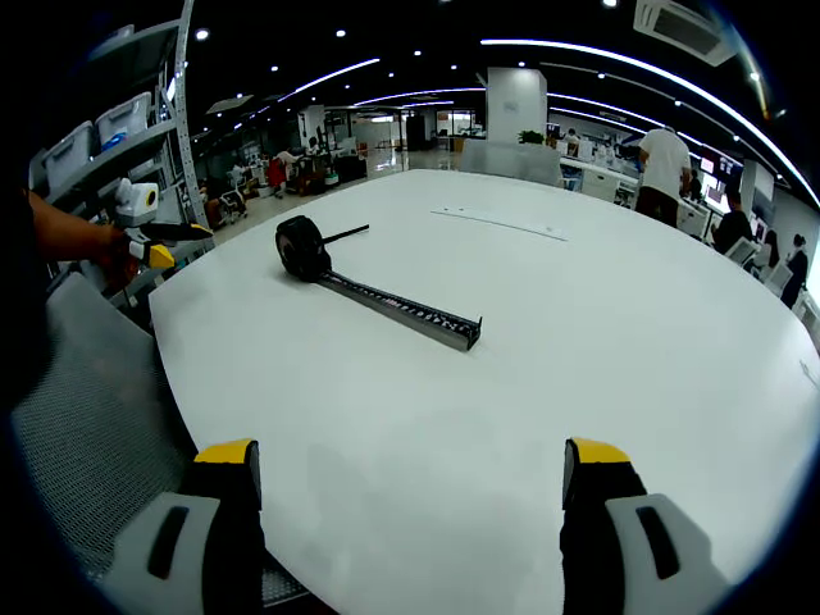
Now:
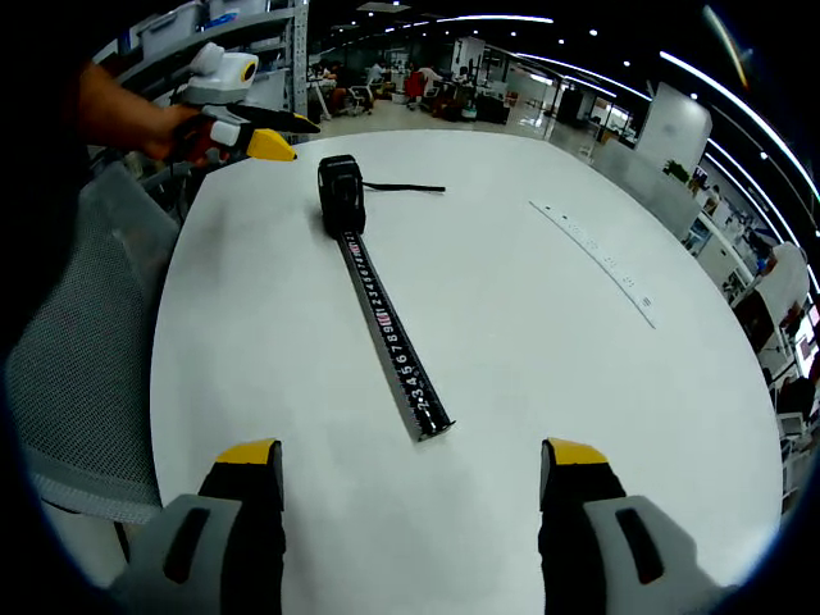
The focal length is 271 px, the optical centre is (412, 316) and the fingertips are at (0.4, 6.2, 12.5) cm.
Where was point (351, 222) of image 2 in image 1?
[321, 265]
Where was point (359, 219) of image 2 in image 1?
[326, 261]
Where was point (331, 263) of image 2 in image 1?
[322, 298]
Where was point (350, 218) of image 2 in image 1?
[318, 263]
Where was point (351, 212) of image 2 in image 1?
[318, 257]
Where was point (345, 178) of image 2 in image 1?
[309, 229]
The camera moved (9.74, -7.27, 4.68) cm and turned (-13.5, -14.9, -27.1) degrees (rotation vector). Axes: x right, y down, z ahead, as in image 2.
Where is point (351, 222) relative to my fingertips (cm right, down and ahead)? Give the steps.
In image 1: (321, 265)
Lens distortion: small
Corrected for the turn = (321, 265) rotated by (13.5, 14.9, 27.1) degrees = (437, 178)
Parallax in x = 437 - 351 = 86 px
Pixels from centre = 437 - 412 = 25 px
Depth = (focal length · move right - pixels from centre · move ahead) / parallax = (271 · 9.74 - 25 · 4.68) / 86 = (2639.54 - 117) / 86 = 2522.54 / 86 = 29.3 cm
Right of the camera ≈ -7.0 cm
Down from the camera ≈ -10.9 cm
From the fingertips = (right, down, depth) - fingertips = (-7.0, -10.9, 29.3) - (0.4, 6.2, 12.5) = (-7.4, -17.1, 16.8) cm
Would closing now pinch that exact spot? no
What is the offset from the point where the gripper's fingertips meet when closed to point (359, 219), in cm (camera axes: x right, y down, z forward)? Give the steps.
In image 1: (326, 261)
Lens distortion: small
Corrected for the turn = (326, 261) rotated by (13.5, 14.9, 27.1) degrees = (444, 176)
Parallax in x = 444 - 359 = 85 px
Pixels from centre = 444 - 412 = 32 px
Depth = (focal length · move right - pixels from centre · move ahead) / parallax = (271 · 9.74 - 32 · 4.68) / 85 = (2639.54 - 149.76) / 85 = 2489.78 / 85 = 29.3 cm
Right of the camera ≈ -6.1 cm
Down from the camera ≈ -11.1 cm
From the fingertips = (right, down, depth) - fingertips = (-6.1, -11.1, 29.3) - (0.4, 6.2, 12.5) = (-6.5, -17.3, 16.8) cm
Would closing now pinch that exact spot? no
